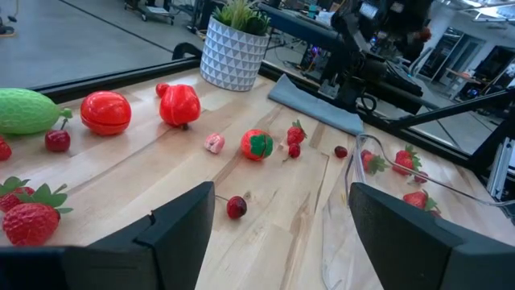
* **the pink ball lateral displacement (inches; use signs: + is left):** 2.7
* **tool tip to the pink ball along axis (inches):** 9.0
